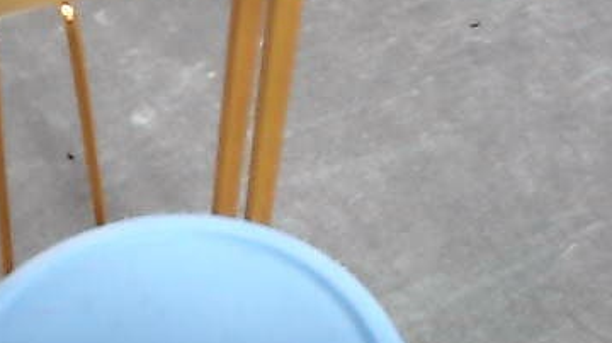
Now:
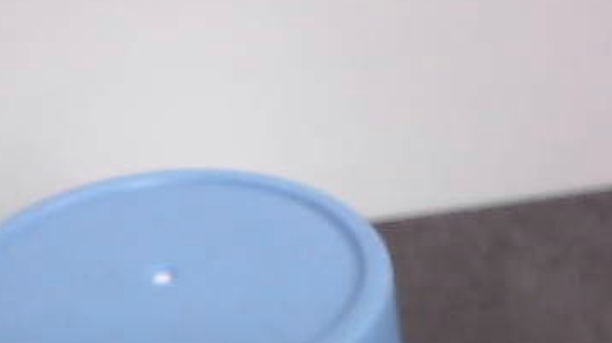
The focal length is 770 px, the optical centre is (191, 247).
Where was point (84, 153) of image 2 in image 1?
out of view
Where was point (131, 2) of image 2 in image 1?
out of view
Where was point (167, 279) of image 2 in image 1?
moved
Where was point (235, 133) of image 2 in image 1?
out of view
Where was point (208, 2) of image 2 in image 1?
out of view
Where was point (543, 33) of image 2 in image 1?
out of view
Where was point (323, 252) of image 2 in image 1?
moved
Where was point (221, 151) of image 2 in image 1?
out of view
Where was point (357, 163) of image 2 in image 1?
out of view
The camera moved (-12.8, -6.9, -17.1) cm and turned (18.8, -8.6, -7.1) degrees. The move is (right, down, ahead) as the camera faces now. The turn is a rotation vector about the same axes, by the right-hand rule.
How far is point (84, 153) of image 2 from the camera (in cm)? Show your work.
In image 1: out of view, so can't triangulate
Estimated depth ≈ 64.1 cm
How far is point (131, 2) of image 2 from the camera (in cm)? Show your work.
In image 1: out of view, so can't triangulate
Estimated depth ≈ 59.7 cm
